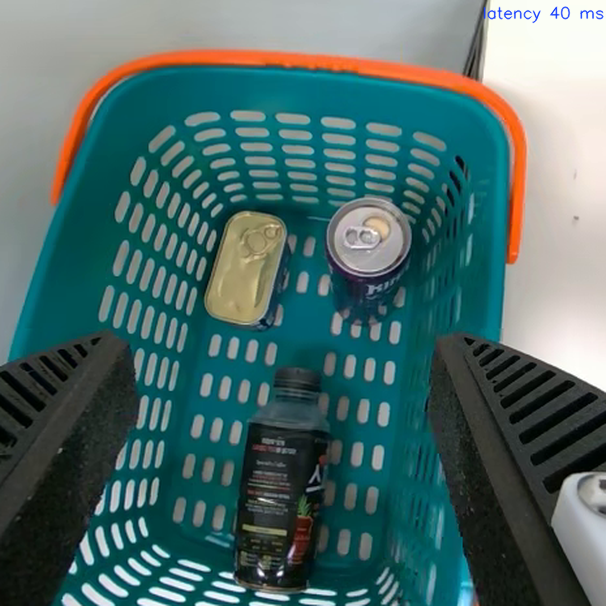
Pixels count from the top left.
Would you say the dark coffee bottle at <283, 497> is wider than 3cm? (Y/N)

Y

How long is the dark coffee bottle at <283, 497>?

16.2cm

